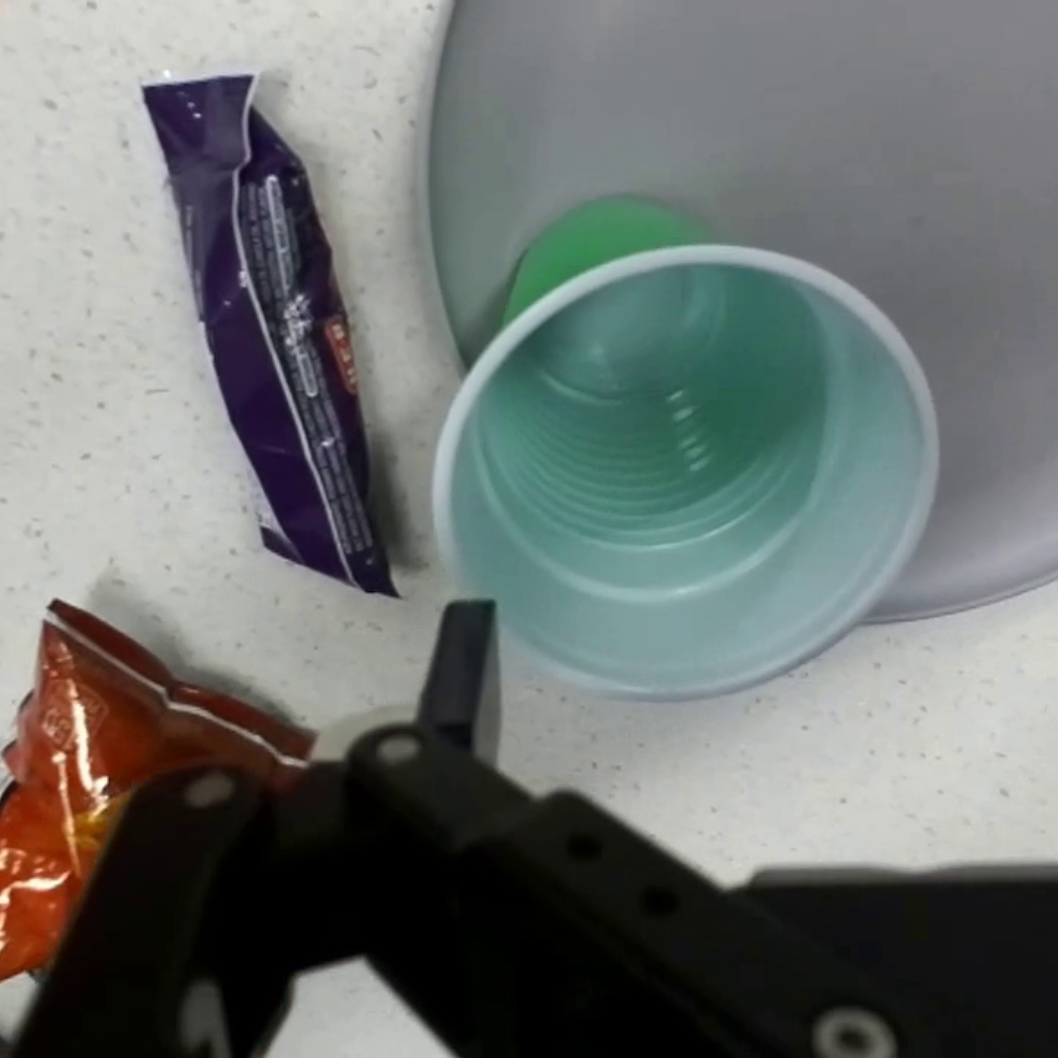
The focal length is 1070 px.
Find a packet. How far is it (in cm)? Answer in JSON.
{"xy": [259, 254], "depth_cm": 25.9}
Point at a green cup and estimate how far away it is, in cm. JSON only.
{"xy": [684, 472], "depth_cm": 26.9}
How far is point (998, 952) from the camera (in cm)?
8.4
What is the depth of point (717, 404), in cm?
28.0
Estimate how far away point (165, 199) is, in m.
0.280
